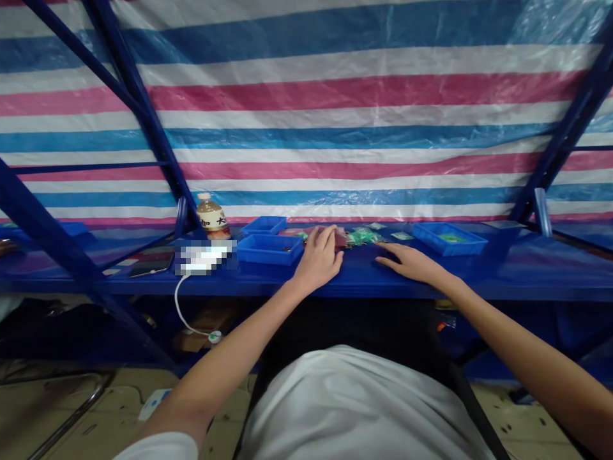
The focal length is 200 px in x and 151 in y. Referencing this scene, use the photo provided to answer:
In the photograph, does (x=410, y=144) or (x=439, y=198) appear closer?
(x=410, y=144)

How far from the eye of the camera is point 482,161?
1.970ft

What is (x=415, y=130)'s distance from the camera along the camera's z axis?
1.847ft

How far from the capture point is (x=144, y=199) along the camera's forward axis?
0.795 metres

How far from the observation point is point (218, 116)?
62.0cm

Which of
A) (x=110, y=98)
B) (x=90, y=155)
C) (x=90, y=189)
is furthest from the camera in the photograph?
(x=90, y=189)

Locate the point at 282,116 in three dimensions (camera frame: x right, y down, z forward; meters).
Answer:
(-0.069, -0.440, 0.597)

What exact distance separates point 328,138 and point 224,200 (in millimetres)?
462

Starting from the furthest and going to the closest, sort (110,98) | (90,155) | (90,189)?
(90,189) > (90,155) > (110,98)

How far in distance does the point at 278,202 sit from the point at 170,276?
1.537 ft

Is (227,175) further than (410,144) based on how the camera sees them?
Yes

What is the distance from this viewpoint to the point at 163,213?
0.813m

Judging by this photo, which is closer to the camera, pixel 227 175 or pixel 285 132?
pixel 285 132

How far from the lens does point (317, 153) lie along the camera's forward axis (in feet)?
2.168

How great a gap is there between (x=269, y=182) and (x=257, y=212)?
0.488ft

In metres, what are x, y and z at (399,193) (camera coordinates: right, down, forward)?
(0.337, -0.173, 0.708)

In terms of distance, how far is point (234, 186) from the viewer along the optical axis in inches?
29.27

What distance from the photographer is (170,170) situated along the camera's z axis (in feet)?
2.224

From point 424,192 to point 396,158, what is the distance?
0.192m

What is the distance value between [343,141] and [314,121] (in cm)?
11.0

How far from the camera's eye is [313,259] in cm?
36.9

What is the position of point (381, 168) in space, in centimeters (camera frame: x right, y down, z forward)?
(25.3, -27.1, 66.6)

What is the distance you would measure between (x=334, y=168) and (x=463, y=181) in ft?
1.391
